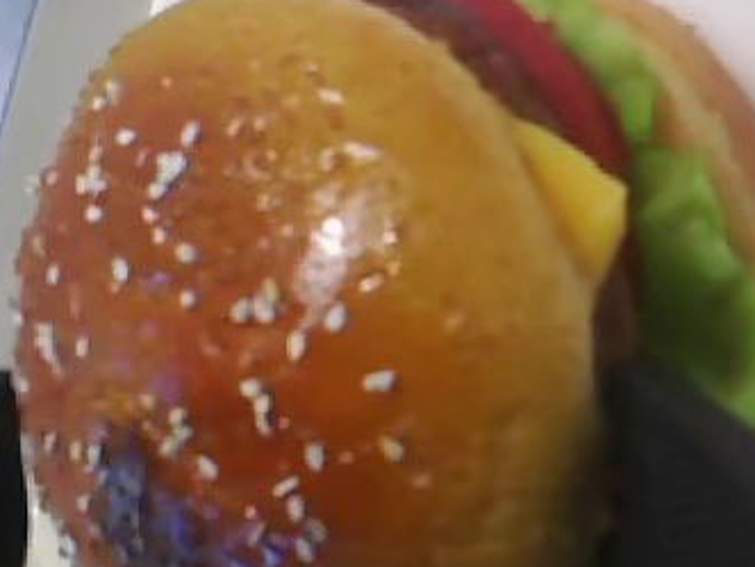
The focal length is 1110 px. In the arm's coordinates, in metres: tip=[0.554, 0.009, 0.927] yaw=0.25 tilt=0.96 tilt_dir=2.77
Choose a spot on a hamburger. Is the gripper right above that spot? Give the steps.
Hamburger: at (249, 329)
Spot straight below the gripper: (305, 488)
Gap right in the picture: about 0.017 m (as if seen from straight overhead; perspective puts the point's pixel left of the landing spot)
Gap up in the picture: about 0.016 m
Picture right, in the arm's axes = (cos(yaw), sin(yaw)) = (cos(0.25), sin(0.25)) = (0.969, 0.247)
Picture up, in the arm's axes = (-sin(yaw), cos(yaw)) = (-0.247, 0.969)
Move = gap right * picture right + gap up * picture up = 0.017 * (0.969, 0.247) + 0.016 * (-0.247, 0.969) = (0.013, 0.020) m
Target = tip + move = (0.554, 0.009) + (0.013, 0.020) = (0.567, 0.029) m
Distance to move = sqrt(0.013^2 + 0.020^2) = 0.024 m
Lined up (within 0.02 m)? 0.024 >= 0.02, so no
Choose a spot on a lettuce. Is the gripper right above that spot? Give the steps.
Lettuce: at (703, 306)
Spot straight below the gripper: (305, 488)
Gap right in the picture: about 0.025 m
Gap up in the picture: about 0.020 m
Picture right, in the arm's axes = (cos(yaw), sin(yaw)) = (cos(0.25), sin(0.25)) = (0.969, 0.247)
Picture up, in the arm's axes = (-sin(yaw), cos(yaw)) = (-0.247, 0.969)
Move = gap right * picture right + gap up * picture up = 0.025 * (0.969, 0.247) + 0.020 * (-0.247, 0.969) = (0.019, 0.026) m
Target = tip + move = (0.554, 0.009) + (0.019, 0.026) = (0.573, 0.035) m
Distance to move = sqrt(0.019^2 + 0.026^2) = 0.032 m
Lined up (within 0.02 m)? 0.032 >= 0.02, so no
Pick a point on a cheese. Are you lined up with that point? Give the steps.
Cheese: at (578, 192)
Spot straight below the gripper: (305, 488)
Gap right in the picture: about 0.030 m
Gap up in the picture: about 0.030 m
Picture right, in the arm's axes = (cos(yaw), sin(yaw)) = (cos(0.25), sin(0.25)) = (0.969, 0.247)
Picture up, in the arm's axes = (-sin(yaw), cos(yaw)) = (-0.247, 0.969)
Move = gap right * picture right + gap up * picture up = 0.030 * (0.969, 0.247) + 0.030 * (-0.247, 0.969) = (0.022, 0.036) m
Target = tip + move = (0.554, 0.009) + (0.022, 0.036) = (0.576, 0.045) m
Distance to move = sqrt(0.022^2 + 0.036^2) = 0.042 m
Lined up (within 0.02 m)? 0.042 >= 0.02, so no
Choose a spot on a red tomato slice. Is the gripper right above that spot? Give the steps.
Red tomato slice: at (505, 21)
Spot straight below the gripper: (305, 488)
Gap right in the picture: about 0.010 m
Gap up in the picture: about 0.055 m
Picture right, in the arm's axes = (cos(yaw), sin(yaw)) = (cos(0.25), sin(0.25)) = (0.969, 0.247)
Picture up, in the arm's axes = (-sin(yaw), cos(yaw)) = (-0.247, 0.969)
Move = gap right * picture right + gap up * picture up = 0.010 * (0.969, 0.247) + 0.055 * (-0.247, 0.969) = (-0.004, 0.056) m
Target = tip + move = (0.554, 0.009) + (-0.004, 0.056) = (0.550, 0.065) m
Distance to move = sqrt((-0.004)^2 + 0.056^2) = 0.056 m
Lined up (within 0.02 m)? 0.056 >= 0.02, so no
